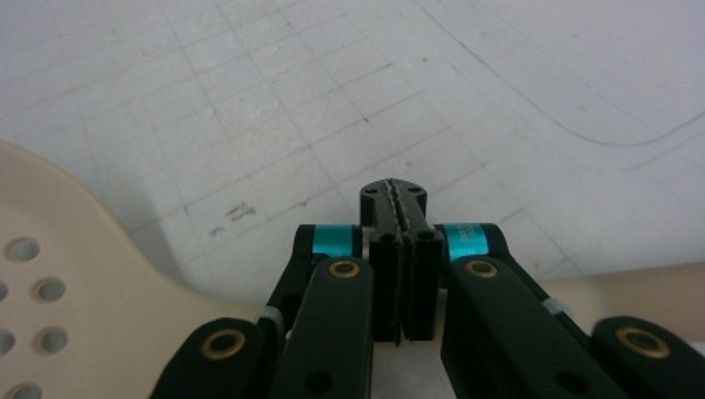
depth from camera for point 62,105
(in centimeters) I'd estimate 14.6 cm.
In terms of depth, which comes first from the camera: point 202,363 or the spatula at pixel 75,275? Going with point 202,363.
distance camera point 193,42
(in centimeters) Around 16.1 cm.
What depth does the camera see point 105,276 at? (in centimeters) Its depth is about 9.6 cm.
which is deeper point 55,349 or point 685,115 Point 685,115 is the farther one.
